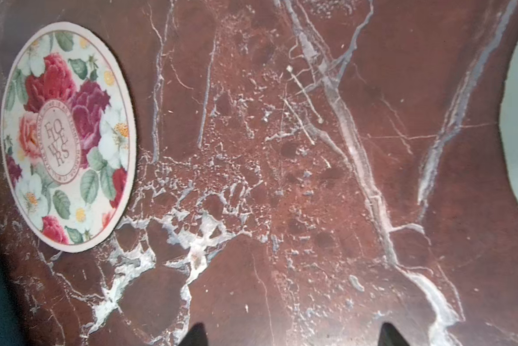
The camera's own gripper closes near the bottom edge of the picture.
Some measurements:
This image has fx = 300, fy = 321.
Project the fingertip-to-round rose-printed coaster located at (68, 134) vector onto the approach axis: how long is it (centimeters)?
17.0

Which way should you move, and how far in each direction, so you point directly at the round rose-printed coaster located at (68, 134) (centimeters)? Count left and down as positive.
[18.8, -0.1]

